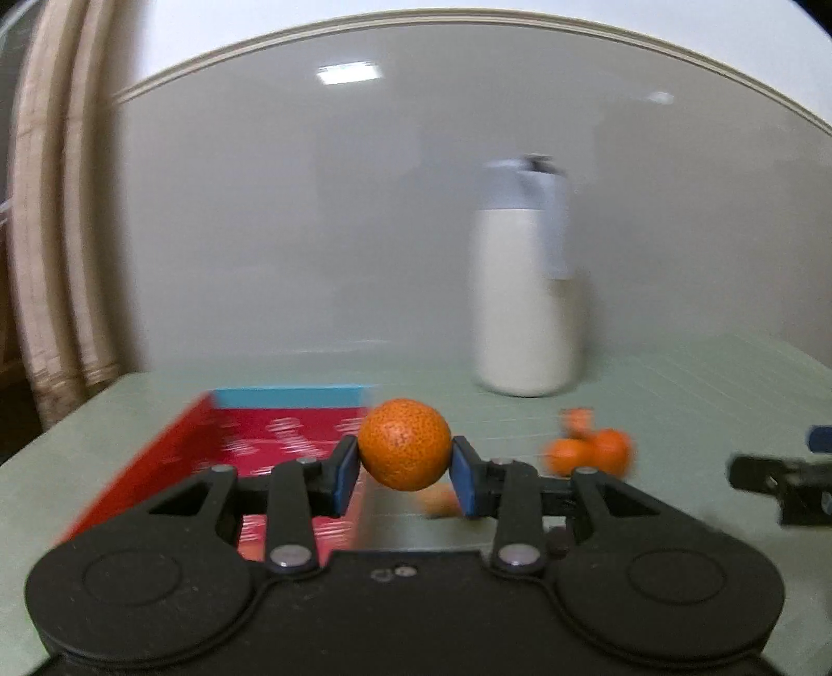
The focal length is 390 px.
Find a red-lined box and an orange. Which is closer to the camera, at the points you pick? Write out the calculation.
Red-lined box: at (247, 428), depth ≈ 35.5 cm
Orange: at (403, 437), depth ≈ 13.7 cm
Depths: 13.7 < 35.5
Closer: orange
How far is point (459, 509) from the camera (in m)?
0.252
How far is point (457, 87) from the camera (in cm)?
46.1
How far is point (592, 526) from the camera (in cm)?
6.9
